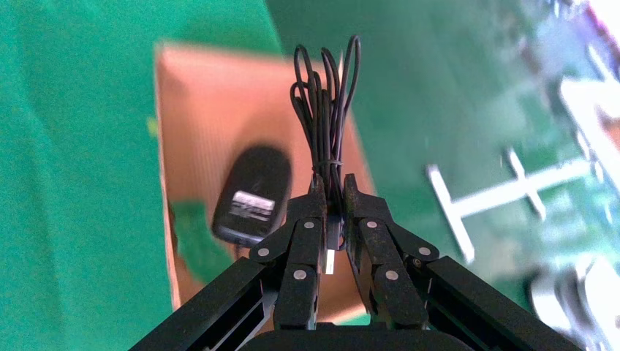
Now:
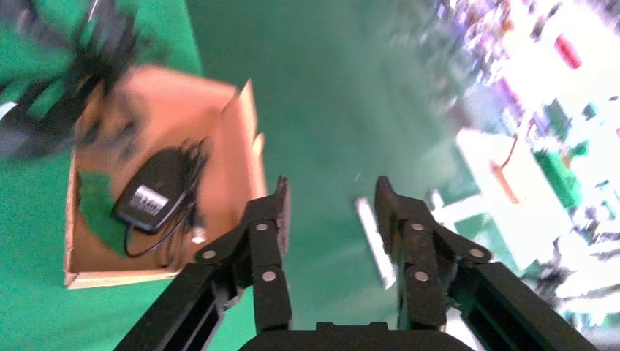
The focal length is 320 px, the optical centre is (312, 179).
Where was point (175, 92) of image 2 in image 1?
[256, 68]
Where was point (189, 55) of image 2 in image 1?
[262, 21]
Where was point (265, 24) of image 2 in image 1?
out of view
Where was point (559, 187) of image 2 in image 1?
out of view
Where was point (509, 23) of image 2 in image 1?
out of view
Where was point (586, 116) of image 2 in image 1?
out of view
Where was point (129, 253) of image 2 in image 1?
hidden
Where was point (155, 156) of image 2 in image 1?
[246, 152]
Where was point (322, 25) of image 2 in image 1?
out of view
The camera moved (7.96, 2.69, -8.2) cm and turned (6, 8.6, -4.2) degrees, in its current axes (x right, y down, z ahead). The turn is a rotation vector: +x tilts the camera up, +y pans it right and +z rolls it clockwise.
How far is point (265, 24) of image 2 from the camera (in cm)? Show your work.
Same point in image 1: out of view, so can't triangulate
Estimated depth ≈ 183.7 cm
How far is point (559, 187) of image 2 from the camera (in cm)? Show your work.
Same point in image 1: out of view, so can't triangulate
Estimated depth ≈ 348.5 cm
